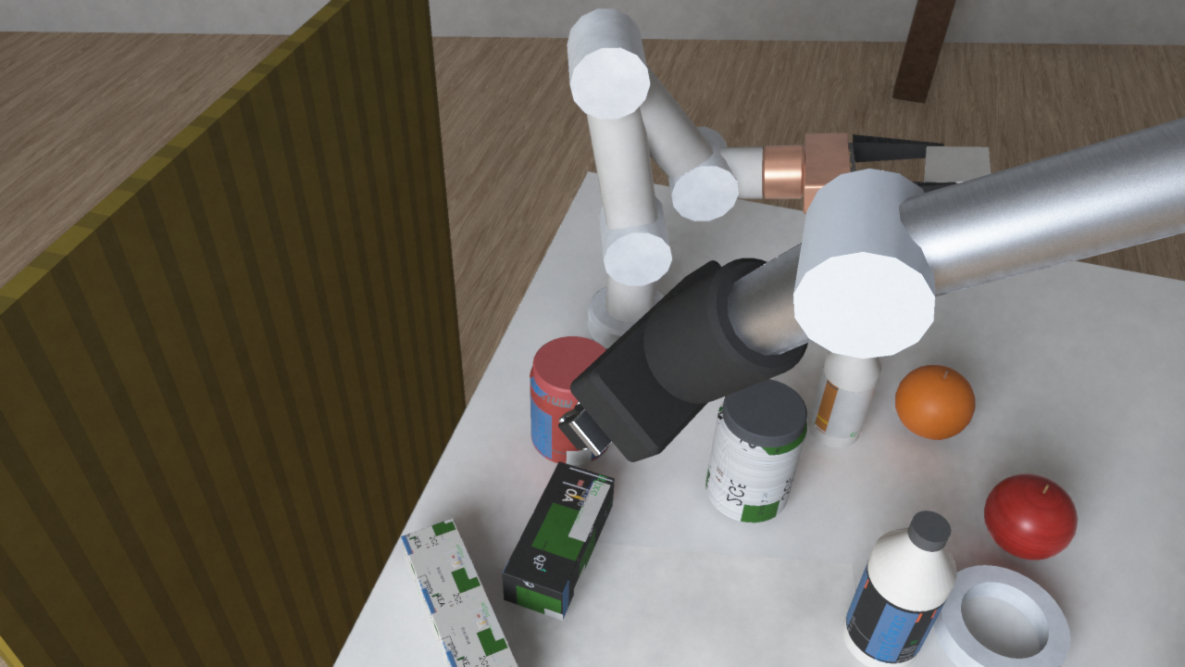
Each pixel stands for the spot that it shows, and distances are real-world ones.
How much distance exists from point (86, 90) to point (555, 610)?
101.77 inches

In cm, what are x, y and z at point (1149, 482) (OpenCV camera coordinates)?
(58.7, 15.7, 100.4)

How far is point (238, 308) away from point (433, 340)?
0.613 meters

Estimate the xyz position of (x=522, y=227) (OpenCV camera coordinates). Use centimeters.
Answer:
(-17.3, -26.2, 235.9)

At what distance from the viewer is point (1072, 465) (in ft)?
3.338

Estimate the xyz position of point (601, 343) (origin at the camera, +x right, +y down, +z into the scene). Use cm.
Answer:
(1.0, 1.1, 112.2)

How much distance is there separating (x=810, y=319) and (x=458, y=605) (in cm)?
55.6

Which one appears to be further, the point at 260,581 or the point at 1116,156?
the point at 260,581

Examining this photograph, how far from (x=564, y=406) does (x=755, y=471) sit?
194 mm

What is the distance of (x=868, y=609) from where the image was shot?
803 millimetres

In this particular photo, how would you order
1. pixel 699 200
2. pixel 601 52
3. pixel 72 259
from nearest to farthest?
1. pixel 72 259
2. pixel 601 52
3. pixel 699 200

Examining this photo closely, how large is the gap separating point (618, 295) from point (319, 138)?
386 millimetres

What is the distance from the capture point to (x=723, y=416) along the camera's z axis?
893 millimetres

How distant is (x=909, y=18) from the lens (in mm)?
3102

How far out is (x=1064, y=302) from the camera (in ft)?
3.979

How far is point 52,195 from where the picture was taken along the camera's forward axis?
94.40 inches

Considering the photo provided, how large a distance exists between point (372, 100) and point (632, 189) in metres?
0.410

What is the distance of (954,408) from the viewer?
98.8cm

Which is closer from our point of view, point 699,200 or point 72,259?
point 72,259

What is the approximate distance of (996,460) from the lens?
3.343 ft

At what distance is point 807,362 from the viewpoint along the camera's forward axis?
1.120 metres

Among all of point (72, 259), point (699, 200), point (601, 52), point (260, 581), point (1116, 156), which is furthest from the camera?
point (260, 581)

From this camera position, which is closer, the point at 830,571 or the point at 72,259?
the point at 72,259
